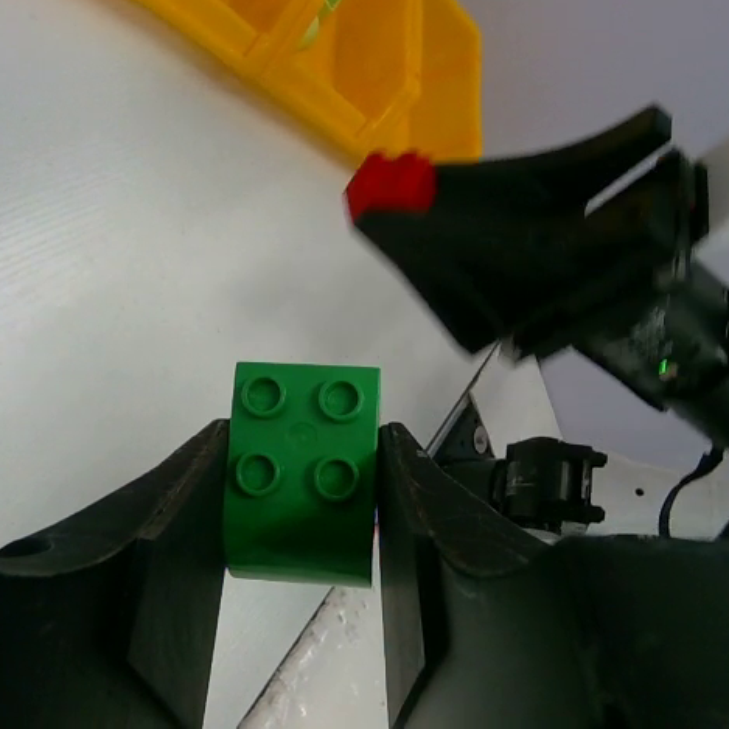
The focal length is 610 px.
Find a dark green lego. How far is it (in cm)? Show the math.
Position in the image: (303, 488)
Edge pixels: (295, 579), (307, 365)
Apparent span = √((307 - 295)² + (579 - 365)²) = 214 px
Real span ≈ 4.5 cm
Depth = focal length · real span / apparent span = 610 · 4.5 / 214 = 12.8 cm
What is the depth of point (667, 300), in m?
0.23
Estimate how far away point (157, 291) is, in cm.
37.5
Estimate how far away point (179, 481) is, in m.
0.10
